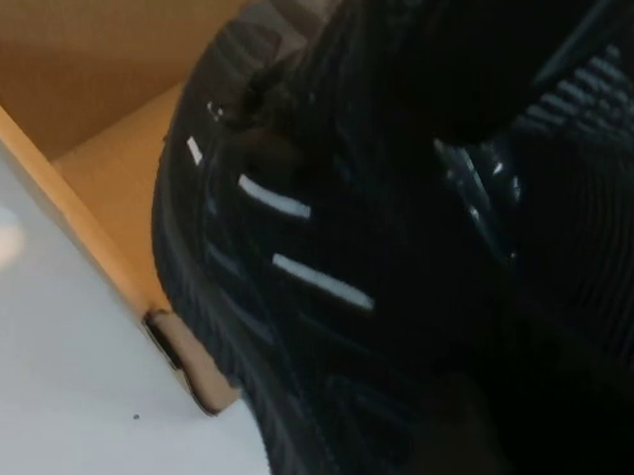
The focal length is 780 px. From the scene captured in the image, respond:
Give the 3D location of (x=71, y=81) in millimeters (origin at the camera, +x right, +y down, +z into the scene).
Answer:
(-141, -89, 461)

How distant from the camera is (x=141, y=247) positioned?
0.458m

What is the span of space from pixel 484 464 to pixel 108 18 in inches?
16.35

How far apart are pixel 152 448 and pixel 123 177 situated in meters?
0.170

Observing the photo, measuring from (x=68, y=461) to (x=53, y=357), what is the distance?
0.200ft

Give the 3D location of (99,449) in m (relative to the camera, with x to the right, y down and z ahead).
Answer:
(-0.113, 0.111, 0.407)

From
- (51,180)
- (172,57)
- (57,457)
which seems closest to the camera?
(51,180)

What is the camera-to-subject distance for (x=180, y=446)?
1.326ft

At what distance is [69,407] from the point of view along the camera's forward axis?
42.1 cm

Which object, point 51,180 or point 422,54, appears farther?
point 51,180

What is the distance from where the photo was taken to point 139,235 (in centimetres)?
46.3

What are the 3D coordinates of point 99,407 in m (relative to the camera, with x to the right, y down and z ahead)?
(-0.116, 0.091, 0.419)

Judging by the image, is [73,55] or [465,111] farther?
[73,55]

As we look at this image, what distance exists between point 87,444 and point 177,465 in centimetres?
5.0

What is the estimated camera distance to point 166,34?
19.15 inches

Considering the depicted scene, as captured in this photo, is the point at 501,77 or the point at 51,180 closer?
the point at 501,77

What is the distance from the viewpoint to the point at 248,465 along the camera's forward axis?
0.396 metres

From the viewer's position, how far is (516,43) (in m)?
0.131

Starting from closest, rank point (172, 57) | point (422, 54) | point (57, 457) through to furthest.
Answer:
point (422, 54) → point (57, 457) → point (172, 57)

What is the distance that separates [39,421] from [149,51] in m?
0.226

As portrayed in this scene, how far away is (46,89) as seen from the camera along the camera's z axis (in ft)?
1.484

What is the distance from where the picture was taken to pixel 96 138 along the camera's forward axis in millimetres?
501

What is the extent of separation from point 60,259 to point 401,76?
0.375m
